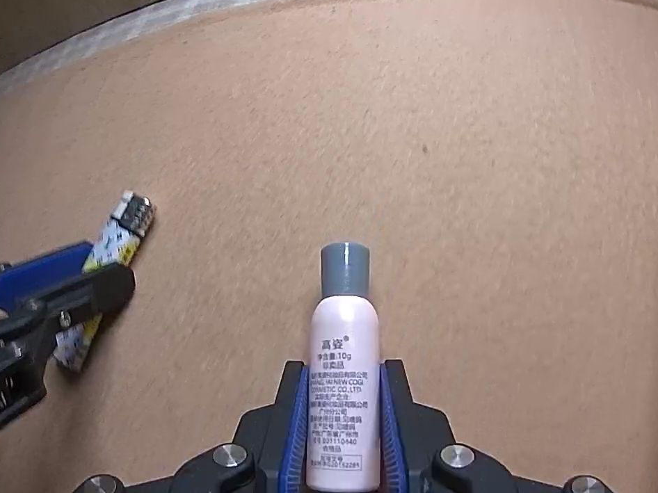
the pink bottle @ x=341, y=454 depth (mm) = 100
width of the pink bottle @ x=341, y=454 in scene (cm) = 2
